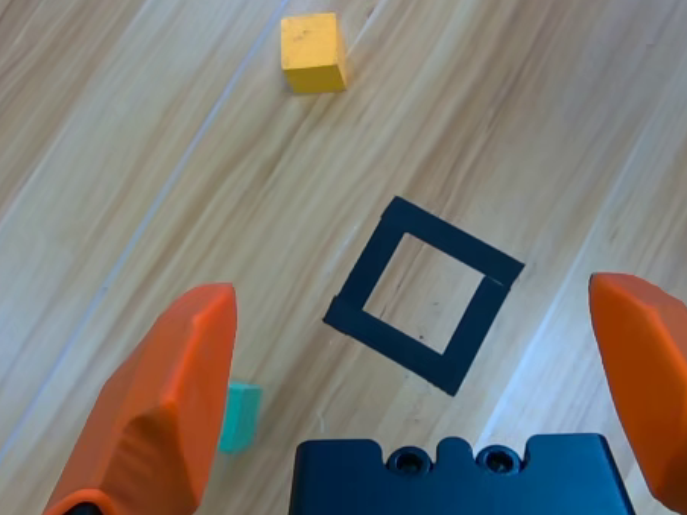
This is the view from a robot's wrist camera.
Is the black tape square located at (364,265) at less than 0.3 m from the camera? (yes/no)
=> No.
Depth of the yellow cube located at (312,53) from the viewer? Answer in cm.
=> 41.3 cm.
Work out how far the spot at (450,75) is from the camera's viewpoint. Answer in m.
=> 0.436 m.
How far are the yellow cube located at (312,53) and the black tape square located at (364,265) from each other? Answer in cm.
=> 14.9 cm.
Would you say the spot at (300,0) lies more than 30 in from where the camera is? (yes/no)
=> No.
